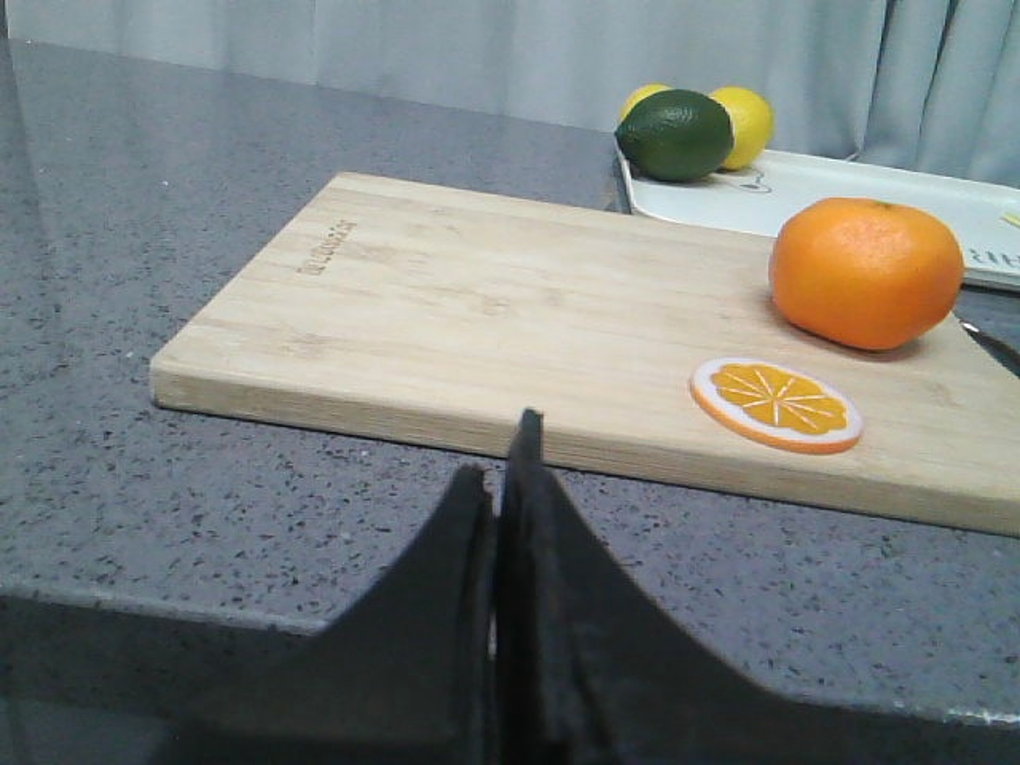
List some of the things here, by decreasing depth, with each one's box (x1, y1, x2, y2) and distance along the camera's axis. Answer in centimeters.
- yellow lemon: [709, 86, 775, 171]; 63.0 cm
- white cutting board: [617, 150, 1020, 292]; 59.7 cm
- green avocado: [615, 89, 733, 182]; 56.6 cm
- orange fruit: [770, 198, 964, 351]; 31.1 cm
- wooden cutting board: [151, 174, 1020, 536]; 30.6 cm
- orange slice: [690, 357, 862, 454]; 27.1 cm

